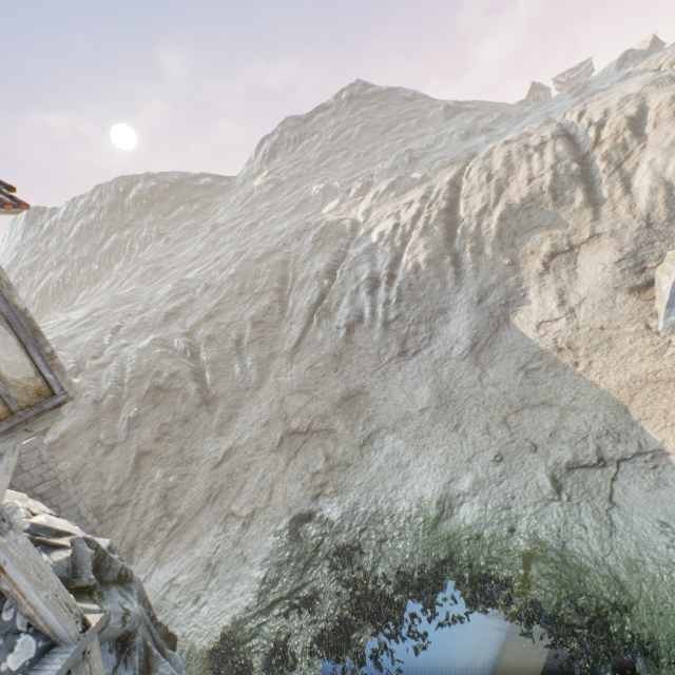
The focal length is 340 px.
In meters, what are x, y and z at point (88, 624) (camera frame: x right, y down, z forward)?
(-3.61, 4.16, 4.88)

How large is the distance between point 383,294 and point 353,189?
102 ft

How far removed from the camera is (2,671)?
448 centimetres

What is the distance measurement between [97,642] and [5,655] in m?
1.06

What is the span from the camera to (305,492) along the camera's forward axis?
15414 mm

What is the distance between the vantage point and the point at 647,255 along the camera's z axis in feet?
54.0

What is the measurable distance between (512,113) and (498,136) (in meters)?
15.1

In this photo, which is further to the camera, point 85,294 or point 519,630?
point 85,294

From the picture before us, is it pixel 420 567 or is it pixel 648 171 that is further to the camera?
pixel 648 171

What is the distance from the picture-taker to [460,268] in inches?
945

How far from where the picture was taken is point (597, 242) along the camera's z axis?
1877 centimetres

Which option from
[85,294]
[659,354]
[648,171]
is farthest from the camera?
[85,294]

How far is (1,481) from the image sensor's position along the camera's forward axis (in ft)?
14.9

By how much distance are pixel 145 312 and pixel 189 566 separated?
3321cm

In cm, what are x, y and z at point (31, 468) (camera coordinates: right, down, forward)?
(-1284, 550, 1415)

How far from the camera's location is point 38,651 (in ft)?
15.5

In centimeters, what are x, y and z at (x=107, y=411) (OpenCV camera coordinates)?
(-1717, 554, 2514)

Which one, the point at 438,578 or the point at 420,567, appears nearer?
the point at 438,578

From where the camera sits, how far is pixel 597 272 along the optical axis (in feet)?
57.0

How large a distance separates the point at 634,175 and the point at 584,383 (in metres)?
15.3

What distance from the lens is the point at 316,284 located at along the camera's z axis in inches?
1205

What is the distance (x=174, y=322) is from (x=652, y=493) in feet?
124

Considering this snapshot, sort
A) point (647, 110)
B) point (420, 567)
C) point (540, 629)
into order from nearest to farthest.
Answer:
1. point (540, 629)
2. point (420, 567)
3. point (647, 110)
